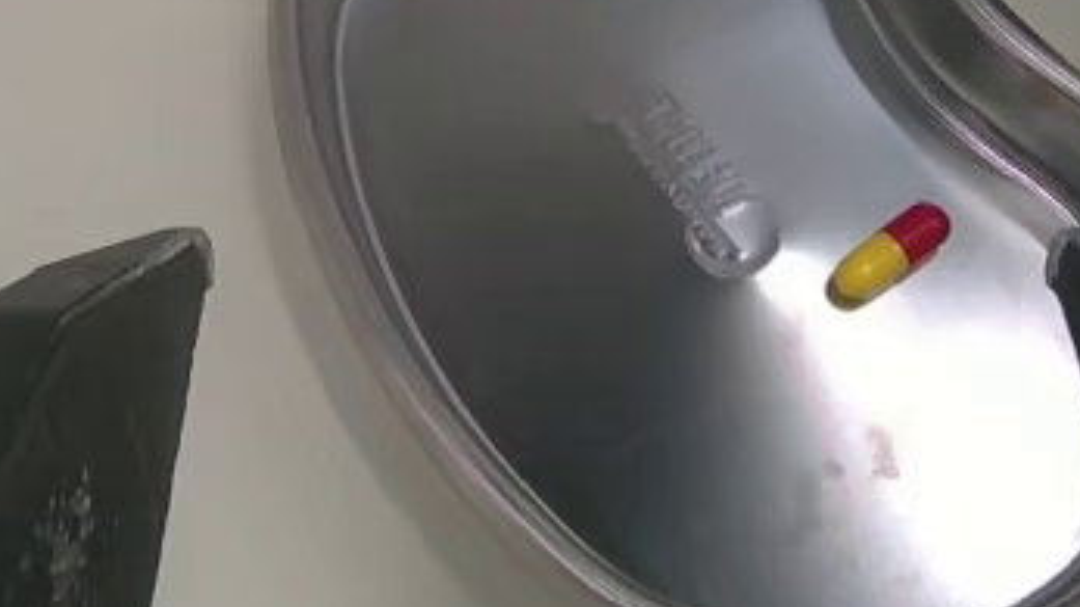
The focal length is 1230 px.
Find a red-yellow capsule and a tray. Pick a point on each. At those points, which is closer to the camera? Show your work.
Red-yellow capsule: pixel (901, 247), depth ≈ 19.2 cm
Tray: pixel (636, 29), depth ≈ 22.1 cm
Compare the depths: 19.2 < 22.1
Closer: red-yellow capsule
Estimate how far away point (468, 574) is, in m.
0.18
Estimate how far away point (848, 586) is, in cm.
17.4
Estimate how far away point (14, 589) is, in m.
0.06
